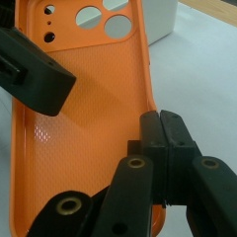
1. What's the camera depth reading for the case at pixel (87, 122)? Measure in centimeters.
approximately 10.6 cm
2. what is distance of pixel (138, 144) to the camera
Measure in centimeters.
approximately 8.4 cm
3. Depth of pixel (75, 166) from the viewer? Measure in centimeters.
approximately 10.3 cm
4. what depth is pixel (73, 14) at
Measure in centimeters.
approximately 12.5 cm
5. Is it pixel (202, 11) or pixel (159, 43) that's farther from the camera?
pixel (202, 11)
6. Tell me if pixel (181, 37) is farther away than pixel (126, 112).
yes
